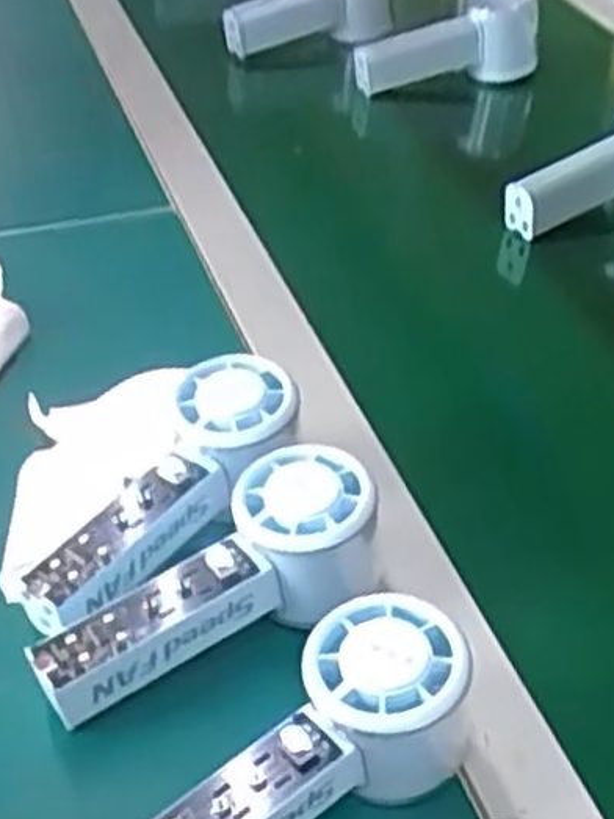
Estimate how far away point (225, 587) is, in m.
0.43
